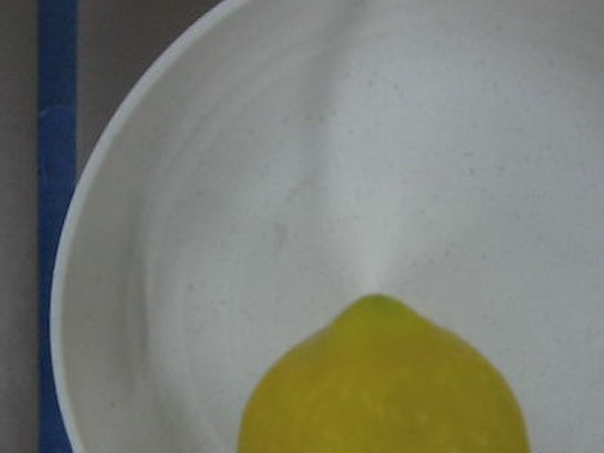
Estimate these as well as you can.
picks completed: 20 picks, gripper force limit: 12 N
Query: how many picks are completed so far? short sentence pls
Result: 20 picks have been completed.
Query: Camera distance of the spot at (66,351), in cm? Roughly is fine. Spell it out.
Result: seventeen centimetres
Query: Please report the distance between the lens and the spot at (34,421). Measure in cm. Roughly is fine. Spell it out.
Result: twenty-one centimetres
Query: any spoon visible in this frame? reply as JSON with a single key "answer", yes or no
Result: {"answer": "no"}
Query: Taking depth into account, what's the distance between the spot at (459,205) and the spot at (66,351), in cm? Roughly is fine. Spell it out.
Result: eleven centimetres
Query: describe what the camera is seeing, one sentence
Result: A yellow lemon-like object, cut off by the bottom edge, sits in a round white dish, with a strip of blue tape on the grey-brown surface at the left.
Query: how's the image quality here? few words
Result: Dim and slightly soft
